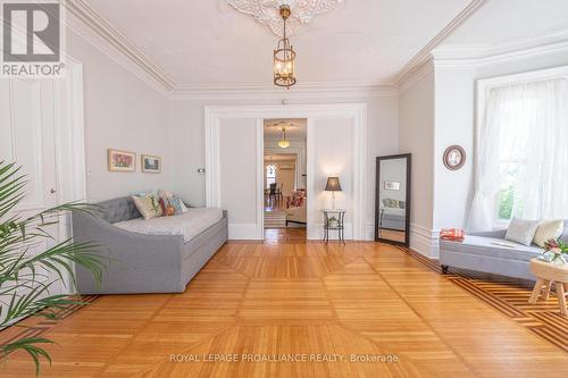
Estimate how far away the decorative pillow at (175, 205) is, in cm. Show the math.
Edge pixels: (173, 195), (179, 213)
Real span ≈ 32.3 cm
Span in pixels = √((179 - 173)² + (213 - 195)²) = 19 px
Focal length ≈ 260 px
Depth = focal length · real span / span in pixels = 260 · 32.3 / 19 = 442.0 cm
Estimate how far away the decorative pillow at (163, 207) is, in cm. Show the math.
Edge pixels: (161, 197), (165, 216)
Real span ≈ 30.8 cm
Span in pixels = √((165 - 161)² + (216 - 197)²) = 19 px
Depth = focal length · real span / span in pixels = 260 · 30.8 / 19 = 421.5 cm
